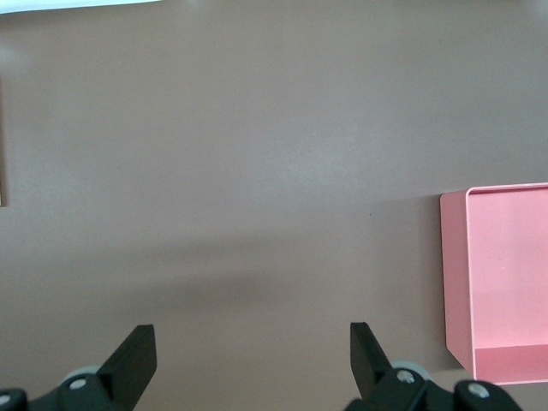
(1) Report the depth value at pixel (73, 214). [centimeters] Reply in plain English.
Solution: Relative to the camera, pixel (73, 214) sits at a depth of 60.5 cm.
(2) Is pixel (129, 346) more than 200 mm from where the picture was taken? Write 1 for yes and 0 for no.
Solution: 0
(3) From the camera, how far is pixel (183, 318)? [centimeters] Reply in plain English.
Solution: The depth of pixel (183, 318) is 61.6 cm.
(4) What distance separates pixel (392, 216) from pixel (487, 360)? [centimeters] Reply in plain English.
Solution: Pixel (392, 216) and pixel (487, 360) are 30.5 cm apart.
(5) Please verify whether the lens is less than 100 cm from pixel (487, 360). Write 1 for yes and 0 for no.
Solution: 1
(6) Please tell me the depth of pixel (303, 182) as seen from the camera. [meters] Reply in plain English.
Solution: The camera is separated from pixel (303, 182) by 0.609 m.
